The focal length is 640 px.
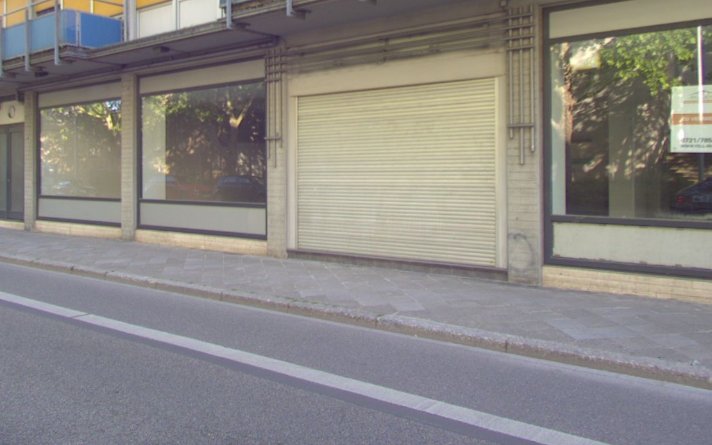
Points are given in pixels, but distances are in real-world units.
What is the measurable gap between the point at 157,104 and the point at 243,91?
2186mm

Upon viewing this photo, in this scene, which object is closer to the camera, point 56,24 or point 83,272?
point 83,272

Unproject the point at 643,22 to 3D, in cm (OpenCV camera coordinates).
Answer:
(317, -219, 758)

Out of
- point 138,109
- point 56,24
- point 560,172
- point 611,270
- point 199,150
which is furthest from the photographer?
point 199,150

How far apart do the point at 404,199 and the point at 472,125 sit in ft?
4.56

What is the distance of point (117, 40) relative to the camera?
12236 millimetres

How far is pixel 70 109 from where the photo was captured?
14.4m

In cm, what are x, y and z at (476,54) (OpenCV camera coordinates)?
(156, -216, 860)

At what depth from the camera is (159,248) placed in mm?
11900

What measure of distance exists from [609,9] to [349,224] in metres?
4.41

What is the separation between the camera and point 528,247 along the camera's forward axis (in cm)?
833

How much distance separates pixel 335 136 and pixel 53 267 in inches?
205

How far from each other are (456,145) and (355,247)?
2.15m

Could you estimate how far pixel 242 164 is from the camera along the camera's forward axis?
68.9 ft

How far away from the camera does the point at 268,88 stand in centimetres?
1036

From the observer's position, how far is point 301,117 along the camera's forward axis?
402 inches

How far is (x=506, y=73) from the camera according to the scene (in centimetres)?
841

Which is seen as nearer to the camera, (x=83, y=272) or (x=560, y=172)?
(x=560, y=172)

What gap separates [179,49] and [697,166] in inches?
592

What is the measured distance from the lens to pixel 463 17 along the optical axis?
8.65 meters

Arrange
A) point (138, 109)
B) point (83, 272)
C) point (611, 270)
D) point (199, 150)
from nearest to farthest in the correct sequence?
point (611, 270) → point (83, 272) → point (138, 109) → point (199, 150)

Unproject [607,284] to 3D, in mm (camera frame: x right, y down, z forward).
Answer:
(2831, 661, 7991)

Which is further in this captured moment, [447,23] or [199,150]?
[199,150]
